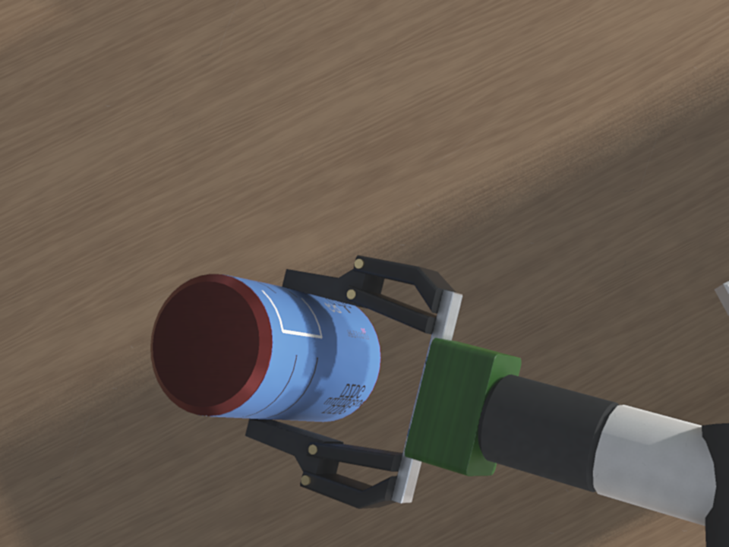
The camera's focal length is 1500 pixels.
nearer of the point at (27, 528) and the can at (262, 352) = can at (262, 352)
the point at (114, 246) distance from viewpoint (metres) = 1.78
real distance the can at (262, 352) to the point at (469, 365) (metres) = 0.09
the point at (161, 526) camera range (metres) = 1.73
